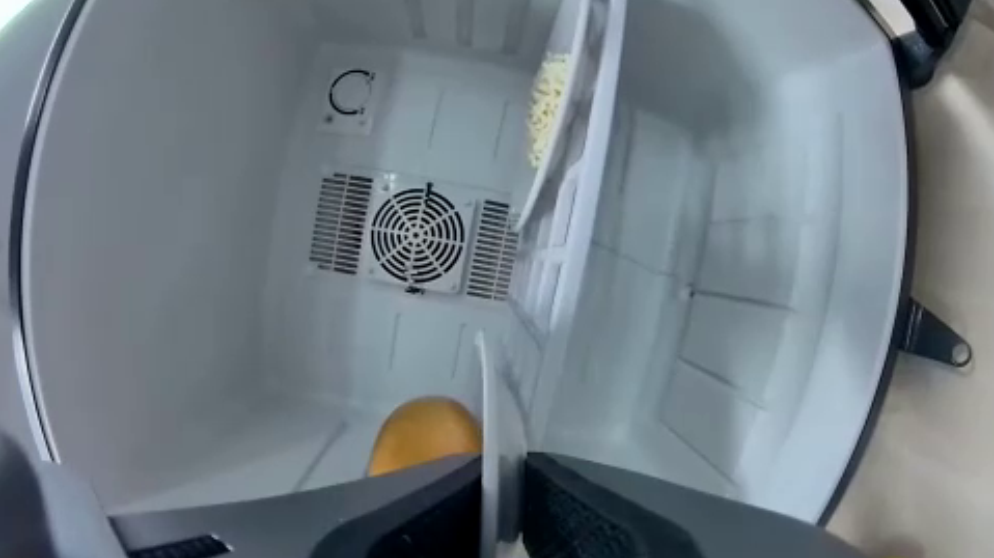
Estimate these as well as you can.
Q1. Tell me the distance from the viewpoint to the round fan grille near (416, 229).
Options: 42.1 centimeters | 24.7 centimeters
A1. 24.7 centimeters

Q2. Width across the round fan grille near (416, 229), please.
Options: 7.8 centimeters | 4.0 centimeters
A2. 7.8 centimeters

